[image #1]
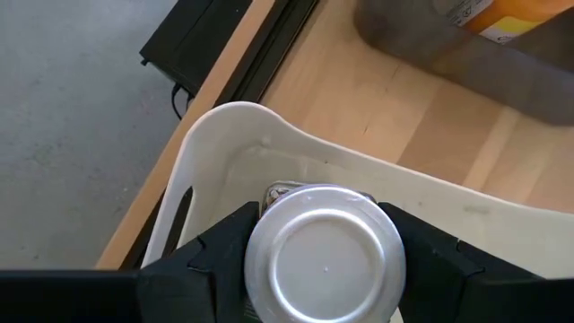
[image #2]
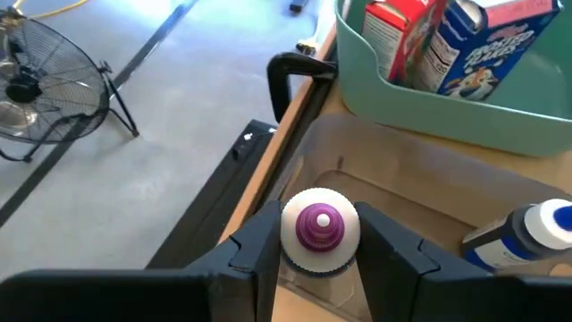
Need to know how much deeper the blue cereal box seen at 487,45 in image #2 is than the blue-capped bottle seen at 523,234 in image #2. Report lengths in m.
Something like 0.053 m.

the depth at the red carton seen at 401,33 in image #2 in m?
It's roughly 0.229 m from the lens.

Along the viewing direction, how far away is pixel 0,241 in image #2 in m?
Roughly 1.178 m from the viewpoint.

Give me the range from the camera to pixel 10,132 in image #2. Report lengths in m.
Roughly 1.219 m.

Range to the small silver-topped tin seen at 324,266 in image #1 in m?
0.075 m or so.

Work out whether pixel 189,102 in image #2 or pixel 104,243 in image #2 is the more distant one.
Probably pixel 189,102 in image #2.

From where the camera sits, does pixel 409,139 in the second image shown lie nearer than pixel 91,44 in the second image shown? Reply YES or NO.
YES

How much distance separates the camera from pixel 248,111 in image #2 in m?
Roughly 1.435 m.

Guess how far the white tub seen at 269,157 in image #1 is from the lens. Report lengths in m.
Approximately 0.183 m.

